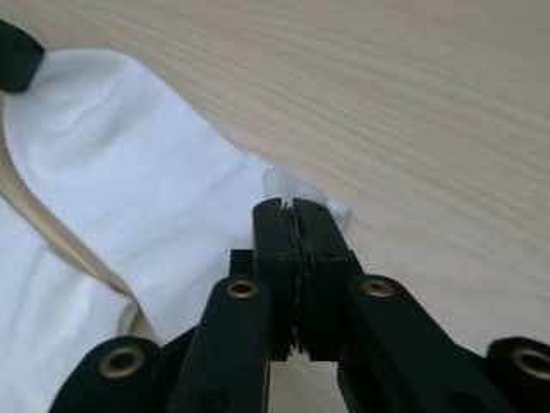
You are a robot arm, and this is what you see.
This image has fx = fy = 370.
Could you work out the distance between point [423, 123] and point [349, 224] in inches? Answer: ~3.0 inches
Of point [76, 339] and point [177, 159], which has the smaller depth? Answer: Point [76, 339]
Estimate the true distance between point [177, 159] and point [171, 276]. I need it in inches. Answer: ~2.5 inches
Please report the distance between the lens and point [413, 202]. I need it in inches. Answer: ~6.7 inches
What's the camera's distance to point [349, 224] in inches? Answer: ~6.4 inches
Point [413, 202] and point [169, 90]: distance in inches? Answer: ~5.1 inches
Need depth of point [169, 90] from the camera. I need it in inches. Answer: ~7.4 inches
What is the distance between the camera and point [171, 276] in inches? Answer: ~5.3 inches
